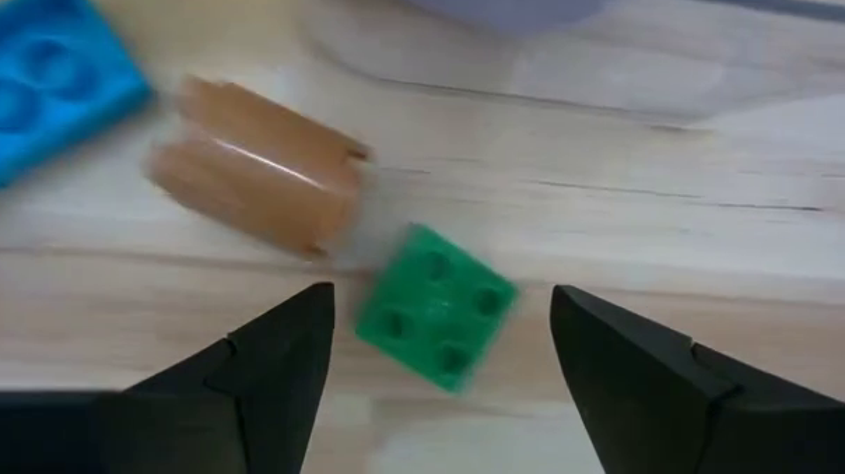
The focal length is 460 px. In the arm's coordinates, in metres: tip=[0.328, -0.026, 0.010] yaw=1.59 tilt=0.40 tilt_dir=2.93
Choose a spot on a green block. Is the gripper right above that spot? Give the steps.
Green block: pixel (437, 305)
Going straight down, the gripper lands at: (445, 301)
Error right in the image ~ -0.003 m
Error up in the image ~ -0.001 m
Image right, in the arm's axes = (cos(yaw), sin(yaw)) = (cos(1.59), sin(1.59)) = (-0.019, 1.000)
Image up, in the arm's axes = (-sin(yaw), cos(yaw)) = (-1.000, -0.019)
Move = error right * image right + error up * image up = -0.003 * (-0.019, 1.000) + (-0.001) * (-1.000, -0.019) = (0.001, -0.003) m
Goal = tip + move = (0.328, -0.026) + (0.001, -0.003) = (0.329, -0.029) m
Distance to move = sqrt(0.001**2 + (-0.003)**2) = 0.003 m
Lined up (within 0.02 m)? 0.003 < 0.02, so yes
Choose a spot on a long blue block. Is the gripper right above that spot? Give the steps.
Long blue block: pixel (52, 83)
Going straight down, the gripper lands at: (445, 301)
Error right in the image ~ -0.094 m
Error up in the image ~ 0.052 m
Image right, in the arm's axes = (cos(yaw), sin(yaw)) = (cos(1.59), sin(1.59)) = (-0.019, 1.000)
Image up, in the arm's axes = (-sin(yaw), cos(yaw)) = (-1.000, -0.019)
Move = error right * image right + error up * image up = -0.094 * (-0.019, 1.000) + 0.052 * (-1.000, -0.019) = (-0.050, -0.095) m
Goal = tip + move = (0.328, -0.026) + (-0.050, -0.095) = (0.278, -0.121) m
Distance to move = sqrt((-0.050)**2 + (-0.095)**2) = 0.107 m
Lined up (within 0.02 m)? 0.107 >= 0.02, so no
